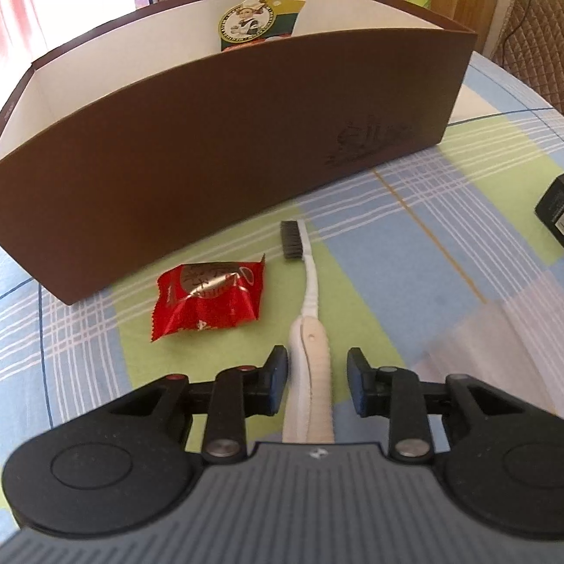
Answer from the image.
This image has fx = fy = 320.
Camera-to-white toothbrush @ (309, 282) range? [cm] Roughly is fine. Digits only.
19
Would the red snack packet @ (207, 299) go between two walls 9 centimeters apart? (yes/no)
yes
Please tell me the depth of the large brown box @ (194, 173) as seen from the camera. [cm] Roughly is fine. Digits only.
16
